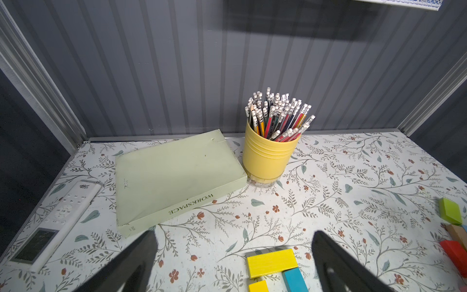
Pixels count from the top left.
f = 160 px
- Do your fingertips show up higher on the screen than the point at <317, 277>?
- Yes.
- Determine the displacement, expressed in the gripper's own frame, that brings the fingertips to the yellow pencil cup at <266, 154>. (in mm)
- Shift 67 mm right, 76 mm down and 223 mm forward.
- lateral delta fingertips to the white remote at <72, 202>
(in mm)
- I'd say 332 mm left.
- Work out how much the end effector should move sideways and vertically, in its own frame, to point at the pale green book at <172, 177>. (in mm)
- The in-plane displacement from the gripper axis to the pale green book at <172, 177> amounts to 136 mm left and 138 mm down.
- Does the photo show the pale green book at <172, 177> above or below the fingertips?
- The pale green book at <172, 177> appears above the fingertips in the photo.
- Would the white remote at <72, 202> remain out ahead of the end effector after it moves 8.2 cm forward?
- yes
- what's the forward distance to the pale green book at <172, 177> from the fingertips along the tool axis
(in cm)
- 23.7 cm in the pointing direction.
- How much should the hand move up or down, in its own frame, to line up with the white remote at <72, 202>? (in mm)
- The TCP, moving up or down in the tool frame to center on the white remote at <72, 202>, needs to go 161 mm down.
